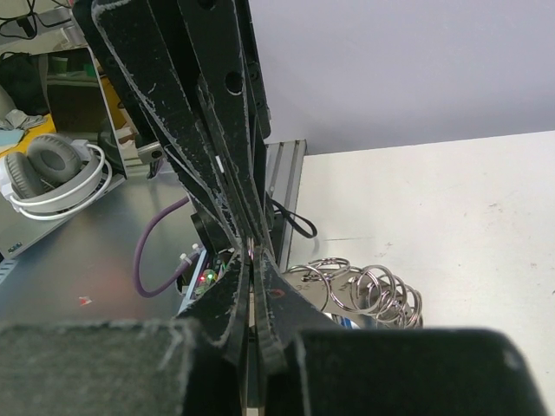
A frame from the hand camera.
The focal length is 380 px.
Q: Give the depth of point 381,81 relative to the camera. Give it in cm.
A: It's about 62 centimeters away.
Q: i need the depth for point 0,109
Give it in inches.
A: Its depth is about 95 inches.
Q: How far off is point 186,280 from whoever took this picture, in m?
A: Roughly 0.50 meters from the viewpoint.
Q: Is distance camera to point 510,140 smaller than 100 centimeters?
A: Yes
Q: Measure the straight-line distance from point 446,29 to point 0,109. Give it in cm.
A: It's about 286 centimeters.
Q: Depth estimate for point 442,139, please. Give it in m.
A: 0.66 meters, roughly.
